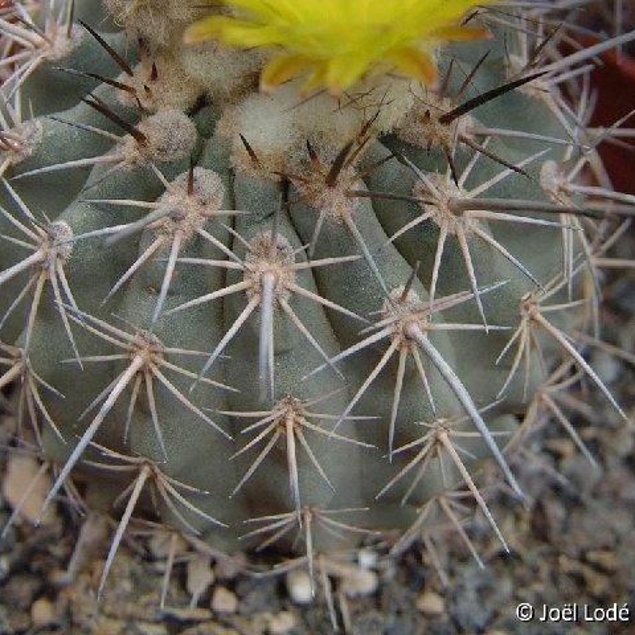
width of the small pebble seen at (27, 488) in scene (cm): 0.6
closer to viewer the green cactus body seen at (275, 293) vs the small pebble seen at (27, 488): green cactus body
the small pebble seen at (27, 488) real-world length (cm): 1.0
straight-line distance the small pebble seen at (27, 488) to the green cactus body seen at (275, 293) (cm): 6.4
